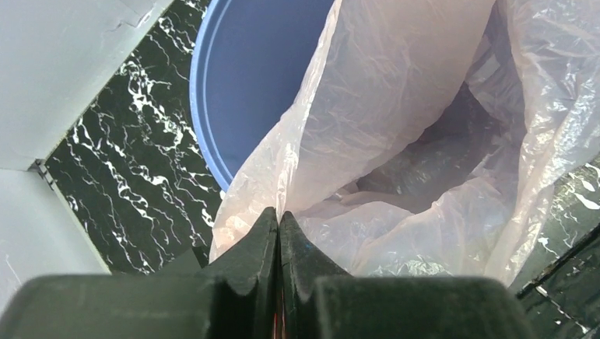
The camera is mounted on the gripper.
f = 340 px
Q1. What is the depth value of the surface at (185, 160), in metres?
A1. 0.556 metres

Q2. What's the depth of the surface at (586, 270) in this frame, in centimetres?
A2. 38.7 centimetres

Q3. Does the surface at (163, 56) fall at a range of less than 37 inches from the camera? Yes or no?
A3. yes

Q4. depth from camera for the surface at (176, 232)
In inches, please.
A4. 21.4 inches

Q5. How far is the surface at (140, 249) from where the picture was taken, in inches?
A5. 22.0 inches

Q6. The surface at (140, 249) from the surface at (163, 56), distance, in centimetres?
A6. 34.8 centimetres

